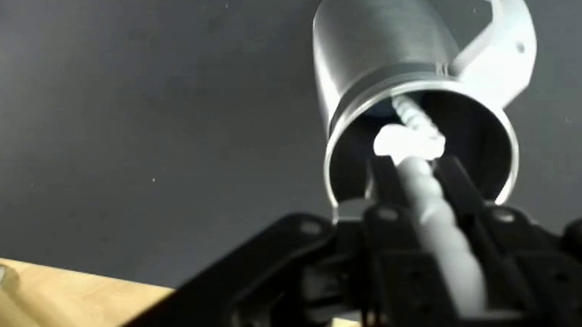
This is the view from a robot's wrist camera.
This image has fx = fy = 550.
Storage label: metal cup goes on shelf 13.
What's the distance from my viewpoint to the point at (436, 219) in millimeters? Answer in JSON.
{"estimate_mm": 135}
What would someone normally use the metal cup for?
It is normally used for holding drinks.
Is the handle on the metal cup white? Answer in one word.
Yes
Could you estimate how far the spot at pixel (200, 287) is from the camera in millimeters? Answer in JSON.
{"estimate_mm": 102}
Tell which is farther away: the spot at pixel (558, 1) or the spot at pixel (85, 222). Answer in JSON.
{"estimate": "spot at pixel (85, 222)"}
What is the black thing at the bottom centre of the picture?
It is a gripper with black fingers.
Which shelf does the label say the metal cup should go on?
The metal cup should go on shelf 13.
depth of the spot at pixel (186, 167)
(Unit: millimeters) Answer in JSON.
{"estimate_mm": 513}
